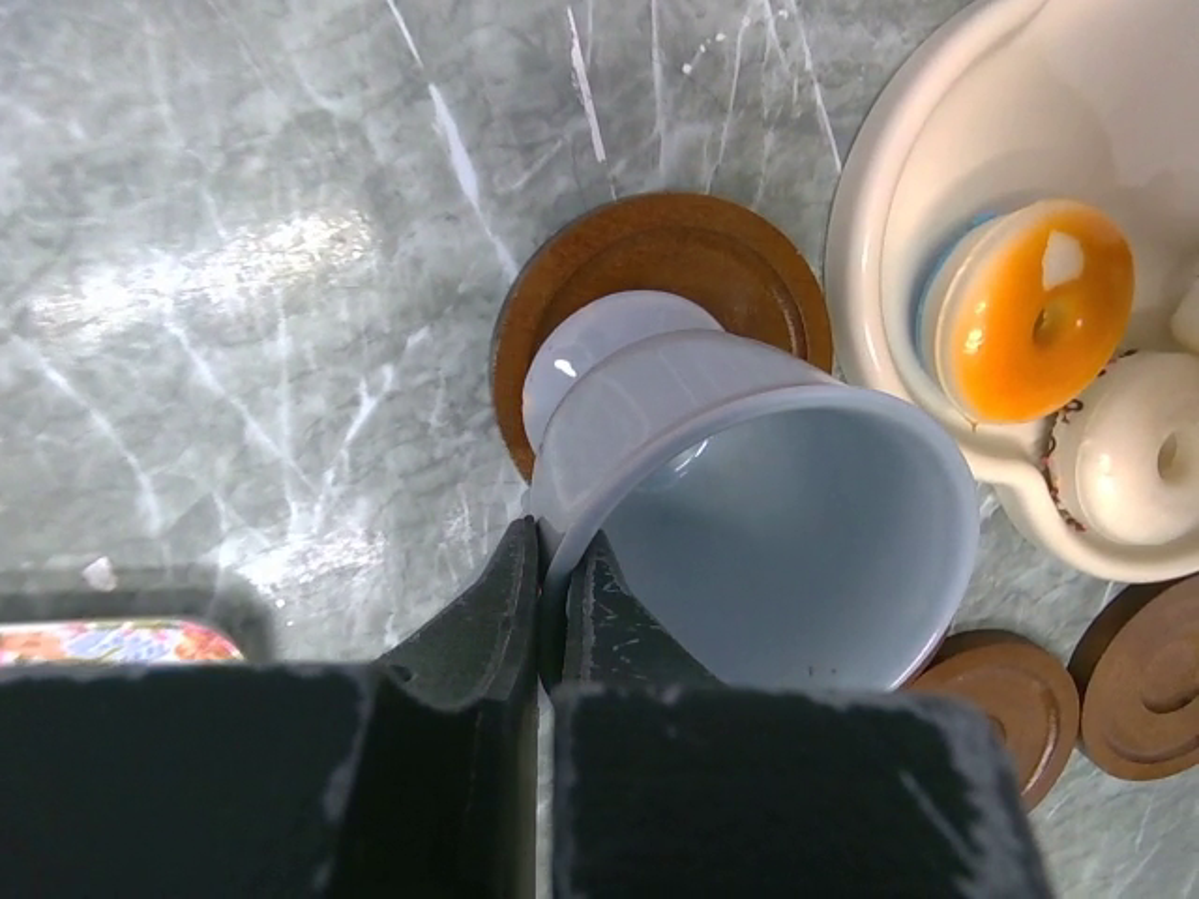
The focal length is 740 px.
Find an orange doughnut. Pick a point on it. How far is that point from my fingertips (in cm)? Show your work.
Where the fingertips would meet: at (567, 541), depth ~ 14.9 cm
Orange doughnut: at (1035, 285), depth ~ 21.1 cm
Ahead = object depth - fingertip depth = 21.1 - 14.9 = 6.2 cm
Right of the fingertips ~ 13.3 cm
Down from the fingertips ~ -6.7 cm
Distance = sqrt(ahead**2 + right**2 + down**2) = sqrt(6.2**2 + 13.3**2 + (-6.7)**2) = 16.1 cm
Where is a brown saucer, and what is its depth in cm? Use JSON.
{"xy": [709, 251], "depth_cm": 21.6}
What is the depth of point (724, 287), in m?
0.221
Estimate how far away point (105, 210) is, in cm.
18.9
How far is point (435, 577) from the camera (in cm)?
24.1
